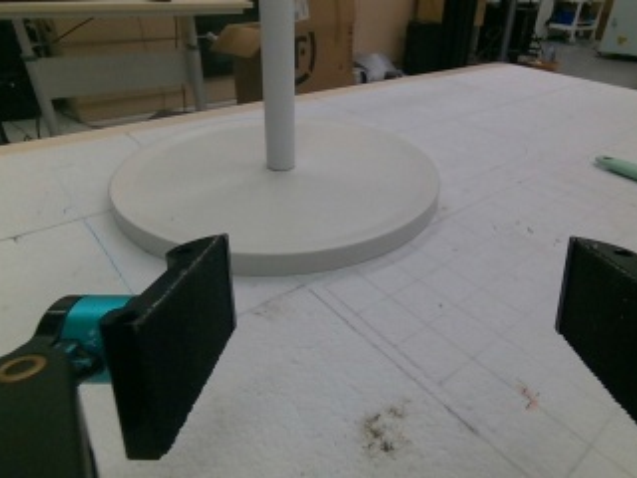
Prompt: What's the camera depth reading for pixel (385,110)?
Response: Close to 17.6 in.

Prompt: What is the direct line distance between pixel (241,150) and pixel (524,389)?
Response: My estimate is 9.5 in.

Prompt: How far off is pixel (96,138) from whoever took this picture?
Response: Estimated at 14.5 in.

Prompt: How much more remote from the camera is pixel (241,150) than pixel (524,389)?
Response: It's 6.5 in farther away.

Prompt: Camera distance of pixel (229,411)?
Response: Roughly 5.8 in from the viewpoint.

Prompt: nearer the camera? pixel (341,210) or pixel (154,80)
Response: Pixel (341,210), by the look of it.

